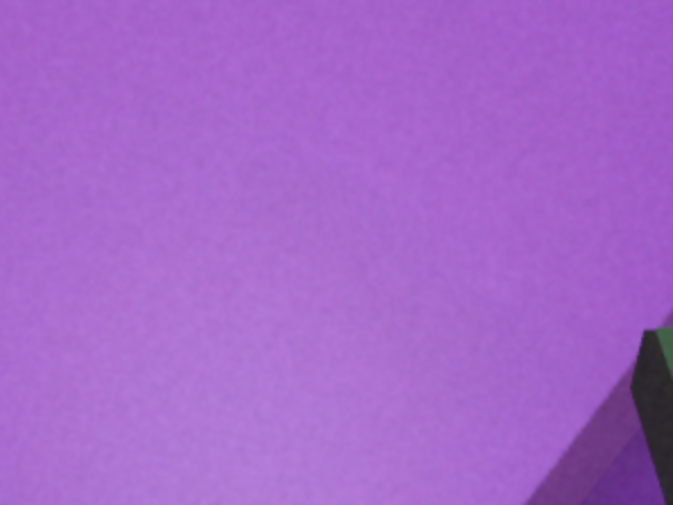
Range to the tray near (214, 139)? Roughly is fine. Reply in plain English. 21 centimeters, roughly.
Which is closest to the camera between pixel (39, 3) and pixel (316, 225)? Reply in plain English. Pretty sure it's pixel (39, 3).
Now find how far pixel (508, 30) is from the tray near (214, 139). Roughly is fine. Reply in plain English. Looks like 6 centimeters.
Distance of pixel (316, 225) relative to pixel (39, 3)? Roughly is fine. Reply in plain English. Roughly 7 centimeters.
Check whether the distance from the camera to pixel (508, 30) is below 9 centimeters. Nope.
i need the depth for pixel (168, 204)
Roughly is fine. Reply in plain English. Roughly 22 centimeters.
